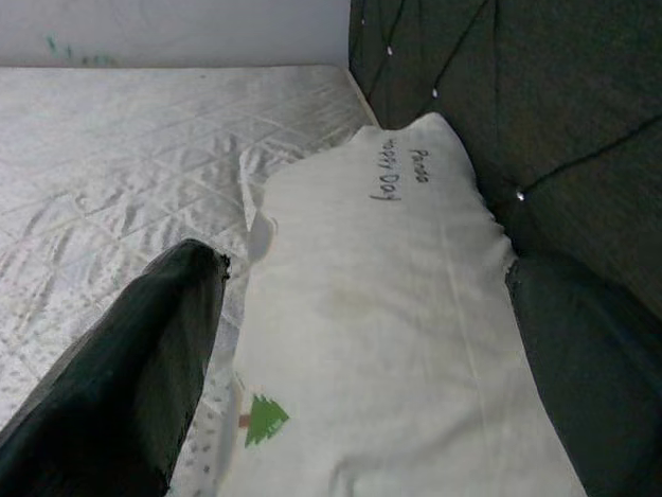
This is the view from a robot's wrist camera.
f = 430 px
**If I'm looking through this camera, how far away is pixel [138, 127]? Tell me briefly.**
Along the camera's viewing axis, pixel [138, 127] is 95.5 cm out.

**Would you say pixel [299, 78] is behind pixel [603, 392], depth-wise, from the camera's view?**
Yep.

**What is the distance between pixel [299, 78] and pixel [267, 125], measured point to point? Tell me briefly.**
Pixel [299, 78] and pixel [267, 125] are 28.4 cm apart.

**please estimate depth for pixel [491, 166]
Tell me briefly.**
The camera is separated from pixel [491, 166] by 51.9 cm.

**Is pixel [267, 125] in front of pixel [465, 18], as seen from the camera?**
Nope.

